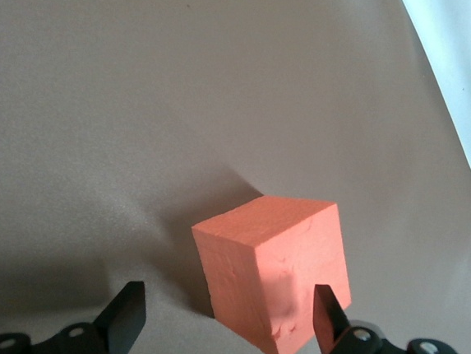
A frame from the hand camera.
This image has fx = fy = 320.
Looking at the wrist camera feed, what's the up/down separation between the orange block at column 266, row 250 and the gripper's pointing line?
A) up by 3.9 centimetres B) down by 3.9 centimetres
A
do i go right to grab the orange block at column 266, row 250?
A) Yes B) No
A
